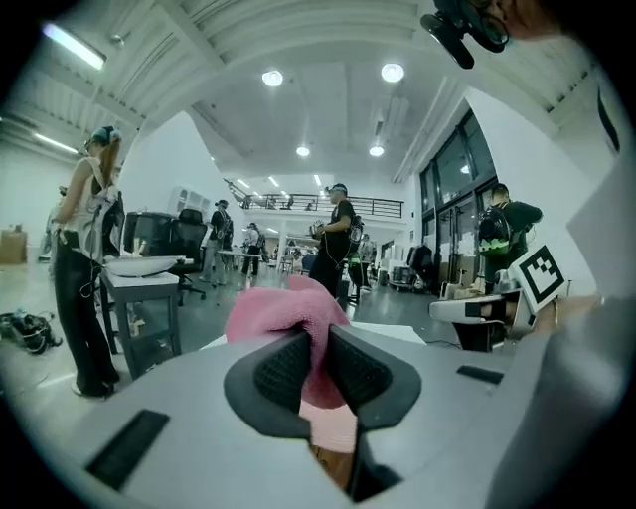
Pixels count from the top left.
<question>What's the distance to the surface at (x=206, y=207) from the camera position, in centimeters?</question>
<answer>311.1 centimeters</answer>
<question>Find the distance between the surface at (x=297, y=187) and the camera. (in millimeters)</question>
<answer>5994 millimeters</answer>
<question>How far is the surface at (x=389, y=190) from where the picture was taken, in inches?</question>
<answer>221.3 inches</answer>
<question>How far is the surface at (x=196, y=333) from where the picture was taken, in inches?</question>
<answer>40.0 inches</answer>
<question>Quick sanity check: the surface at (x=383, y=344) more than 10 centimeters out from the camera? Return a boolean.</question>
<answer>false</answer>
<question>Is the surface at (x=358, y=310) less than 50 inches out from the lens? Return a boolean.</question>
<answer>false</answer>
